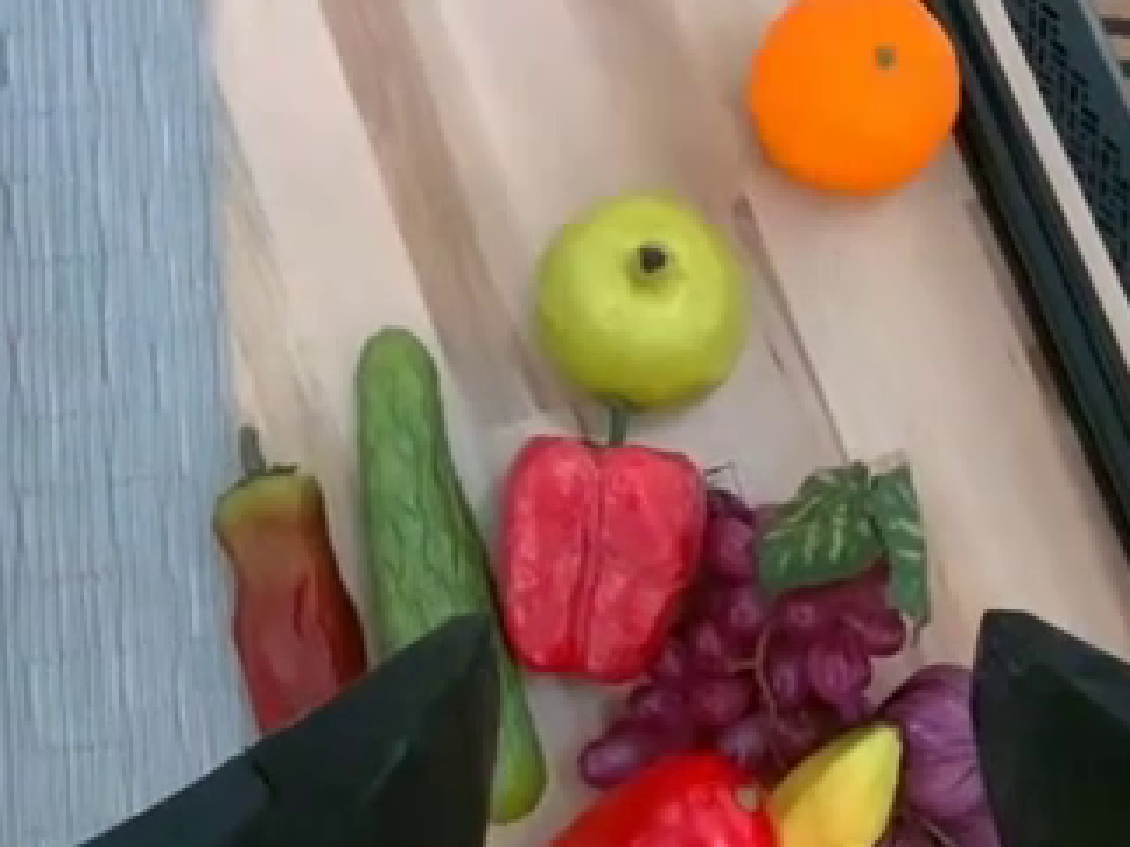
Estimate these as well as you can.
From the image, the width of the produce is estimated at 64 mm.
